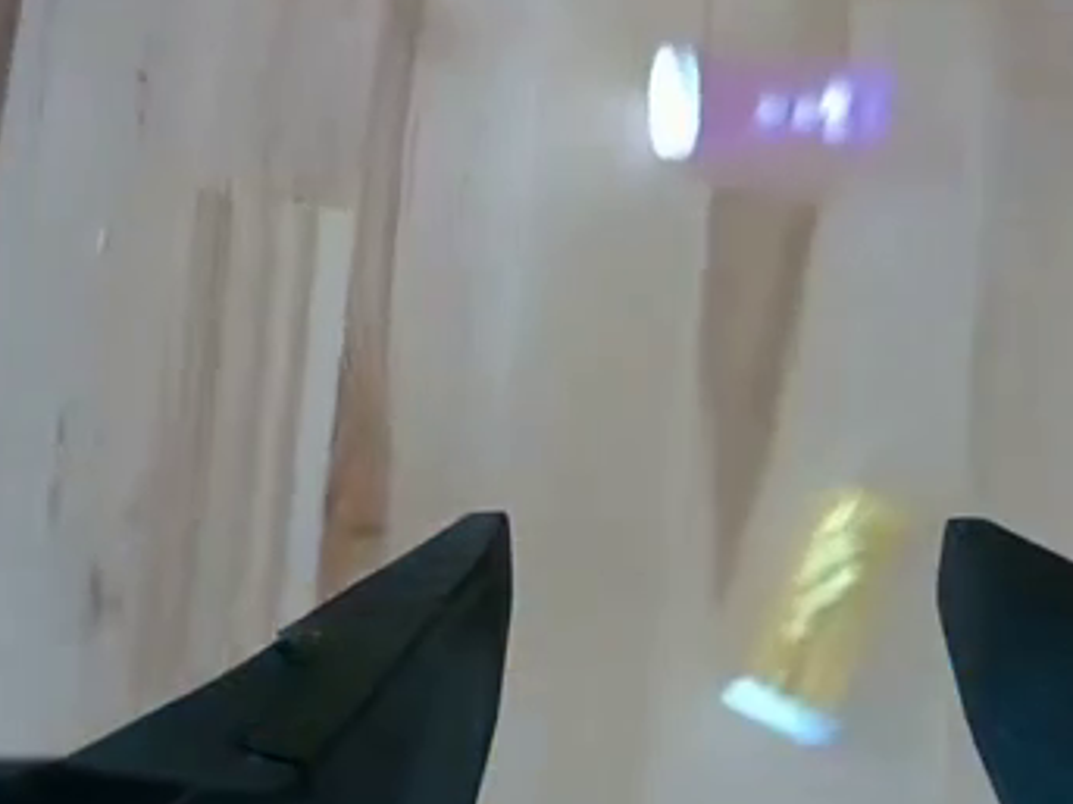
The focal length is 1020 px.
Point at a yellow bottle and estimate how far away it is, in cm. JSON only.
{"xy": [802, 620], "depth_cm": 28.2}
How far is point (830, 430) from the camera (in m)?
0.287
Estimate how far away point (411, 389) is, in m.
0.266
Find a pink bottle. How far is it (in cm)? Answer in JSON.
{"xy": [767, 111], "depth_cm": 29.0}
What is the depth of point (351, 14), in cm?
26.9
